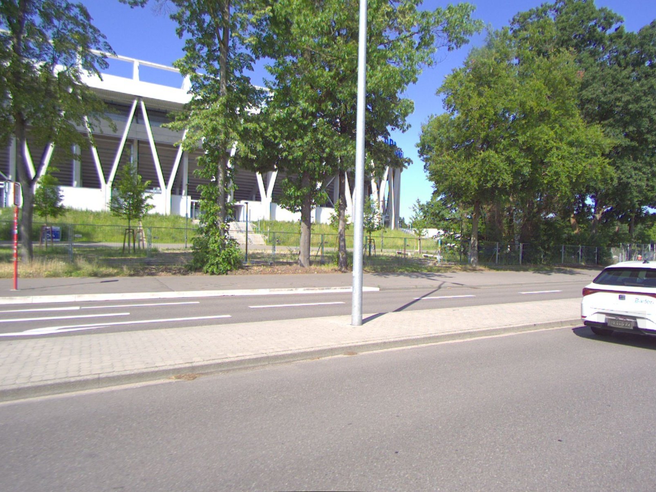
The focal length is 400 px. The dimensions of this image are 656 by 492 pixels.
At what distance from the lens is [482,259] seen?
35.4m

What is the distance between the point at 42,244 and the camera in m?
28.0

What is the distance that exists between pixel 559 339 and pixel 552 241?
35.2 meters

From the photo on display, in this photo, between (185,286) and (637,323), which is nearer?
(637,323)

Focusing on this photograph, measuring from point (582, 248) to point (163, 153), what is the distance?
213 feet

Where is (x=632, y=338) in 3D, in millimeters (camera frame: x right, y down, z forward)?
(4581, 1336, 6111)

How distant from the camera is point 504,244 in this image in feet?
128

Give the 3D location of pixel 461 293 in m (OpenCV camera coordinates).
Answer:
(4.90, 1.69, 14.89)

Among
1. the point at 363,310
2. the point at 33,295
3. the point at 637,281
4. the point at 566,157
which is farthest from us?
the point at 566,157

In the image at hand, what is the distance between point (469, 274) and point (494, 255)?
1323cm

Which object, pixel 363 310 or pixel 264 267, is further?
pixel 264 267

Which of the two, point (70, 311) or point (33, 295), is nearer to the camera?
point (70, 311)

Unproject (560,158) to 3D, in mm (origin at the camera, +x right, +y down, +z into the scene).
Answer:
(13481, -4850, 23638)

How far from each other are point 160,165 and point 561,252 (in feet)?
213

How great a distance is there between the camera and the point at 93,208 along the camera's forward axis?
2076 inches

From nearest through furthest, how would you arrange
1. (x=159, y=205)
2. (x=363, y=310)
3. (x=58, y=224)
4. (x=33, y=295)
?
(x=363, y=310)
(x=33, y=295)
(x=58, y=224)
(x=159, y=205)

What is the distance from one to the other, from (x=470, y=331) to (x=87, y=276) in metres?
14.0

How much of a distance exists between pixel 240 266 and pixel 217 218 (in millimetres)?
2538

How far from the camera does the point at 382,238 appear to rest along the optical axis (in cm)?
6970

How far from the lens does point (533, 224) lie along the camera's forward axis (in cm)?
4011

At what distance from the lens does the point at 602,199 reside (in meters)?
48.9

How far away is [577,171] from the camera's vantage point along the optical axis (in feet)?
87.2

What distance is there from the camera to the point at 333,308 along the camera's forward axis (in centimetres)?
1056
